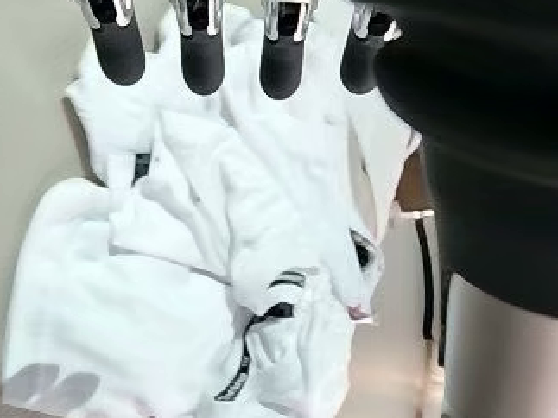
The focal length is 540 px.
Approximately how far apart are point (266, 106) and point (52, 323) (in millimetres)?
208

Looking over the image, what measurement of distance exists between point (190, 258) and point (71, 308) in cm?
8.5

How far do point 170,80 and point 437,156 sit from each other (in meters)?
0.292

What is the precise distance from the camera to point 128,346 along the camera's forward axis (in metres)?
0.306

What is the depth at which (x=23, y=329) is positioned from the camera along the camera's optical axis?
0.901 ft

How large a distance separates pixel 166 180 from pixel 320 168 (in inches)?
6.66

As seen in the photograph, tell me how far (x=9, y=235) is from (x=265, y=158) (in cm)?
18.4

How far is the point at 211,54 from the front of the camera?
156mm

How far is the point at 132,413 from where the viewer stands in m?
0.319

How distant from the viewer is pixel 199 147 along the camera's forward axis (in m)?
0.343

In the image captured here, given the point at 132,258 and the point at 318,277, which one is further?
the point at 318,277

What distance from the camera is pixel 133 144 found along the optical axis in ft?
1.022

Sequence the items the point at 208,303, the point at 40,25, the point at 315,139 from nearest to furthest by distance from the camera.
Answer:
the point at 40,25, the point at 208,303, the point at 315,139

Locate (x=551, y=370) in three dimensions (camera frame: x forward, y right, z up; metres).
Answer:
(0.064, 0.030, -0.018)

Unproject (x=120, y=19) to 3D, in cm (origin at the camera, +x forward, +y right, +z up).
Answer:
(14.0, -4.2, 5.0)

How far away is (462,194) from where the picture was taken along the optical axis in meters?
0.061

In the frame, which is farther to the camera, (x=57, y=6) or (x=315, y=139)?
(x=315, y=139)

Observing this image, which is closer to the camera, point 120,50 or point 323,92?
point 120,50

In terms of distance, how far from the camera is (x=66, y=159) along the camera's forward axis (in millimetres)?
291

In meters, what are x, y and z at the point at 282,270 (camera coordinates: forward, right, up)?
(0.381, 0.003, -0.043)

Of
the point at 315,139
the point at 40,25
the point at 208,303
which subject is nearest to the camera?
the point at 40,25

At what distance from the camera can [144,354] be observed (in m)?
0.312

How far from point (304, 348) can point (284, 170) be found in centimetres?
13.1
